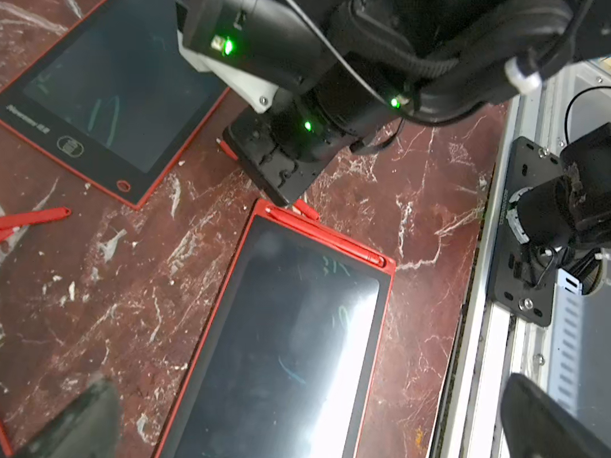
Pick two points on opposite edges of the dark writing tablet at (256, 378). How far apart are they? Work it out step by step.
Real span ≈ 14.2 cm
Endpoints: (195, 354), (361, 420)
Span in the image = sqrt((361 - 195)^2 + (420 - 354)^2) = 179 px
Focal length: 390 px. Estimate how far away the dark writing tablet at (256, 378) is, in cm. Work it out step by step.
Distance = focal length * real span / span in the image = 390 * 14.2 / 179 = 30.9 cm
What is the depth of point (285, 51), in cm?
16.6
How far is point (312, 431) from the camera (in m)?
0.299
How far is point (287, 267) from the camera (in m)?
0.337
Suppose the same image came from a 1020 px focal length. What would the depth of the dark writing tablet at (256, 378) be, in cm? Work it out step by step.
Distance = focal length * real span / span in the image = 1020 * 14.2 / 179 = 80.9 cm
